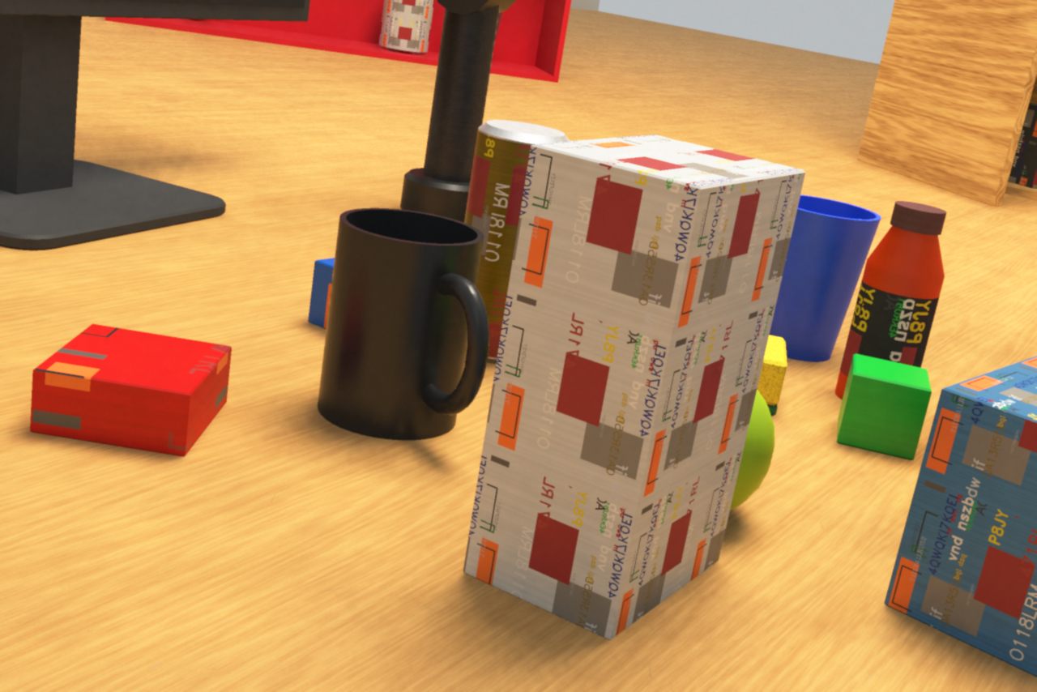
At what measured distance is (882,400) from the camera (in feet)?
2.29

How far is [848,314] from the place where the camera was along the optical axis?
39.50 inches

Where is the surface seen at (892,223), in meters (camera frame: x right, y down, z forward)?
(0.220, -0.072, 0.764)

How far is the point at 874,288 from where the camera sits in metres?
0.77

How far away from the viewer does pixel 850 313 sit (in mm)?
1007

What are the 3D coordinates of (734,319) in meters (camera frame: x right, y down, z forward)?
(0.080, -0.010, 0.478)

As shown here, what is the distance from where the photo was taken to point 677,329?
0.44 m

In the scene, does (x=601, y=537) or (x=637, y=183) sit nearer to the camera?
(x=637, y=183)

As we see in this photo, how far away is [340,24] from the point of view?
94.63 inches

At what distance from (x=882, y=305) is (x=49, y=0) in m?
0.58

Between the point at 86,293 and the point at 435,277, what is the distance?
0.877 feet

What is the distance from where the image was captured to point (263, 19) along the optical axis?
1.10 meters

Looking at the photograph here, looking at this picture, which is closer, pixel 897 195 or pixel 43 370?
pixel 43 370

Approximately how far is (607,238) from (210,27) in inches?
76.42

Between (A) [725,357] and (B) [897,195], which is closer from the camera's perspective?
(A) [725,357]

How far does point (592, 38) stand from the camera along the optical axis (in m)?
3.76

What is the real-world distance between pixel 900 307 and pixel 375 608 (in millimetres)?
419
